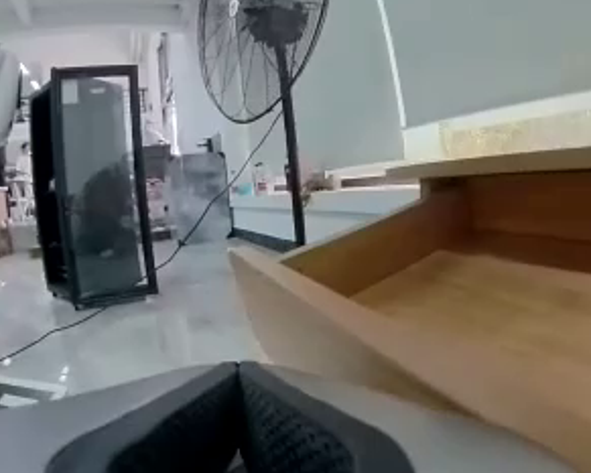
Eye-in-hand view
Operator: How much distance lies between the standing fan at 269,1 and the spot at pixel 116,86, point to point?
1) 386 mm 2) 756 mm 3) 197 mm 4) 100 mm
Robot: 2
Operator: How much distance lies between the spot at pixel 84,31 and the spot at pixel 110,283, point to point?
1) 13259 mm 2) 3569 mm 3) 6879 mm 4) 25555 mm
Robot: 2
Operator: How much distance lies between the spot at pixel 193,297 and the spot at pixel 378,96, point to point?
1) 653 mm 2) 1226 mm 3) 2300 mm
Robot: 2
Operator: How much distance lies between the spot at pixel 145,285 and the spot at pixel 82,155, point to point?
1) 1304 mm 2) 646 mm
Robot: 2
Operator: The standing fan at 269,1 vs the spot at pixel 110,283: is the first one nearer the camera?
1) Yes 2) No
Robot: 1
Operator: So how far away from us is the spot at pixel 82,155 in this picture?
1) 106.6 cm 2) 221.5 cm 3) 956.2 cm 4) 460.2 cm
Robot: 1
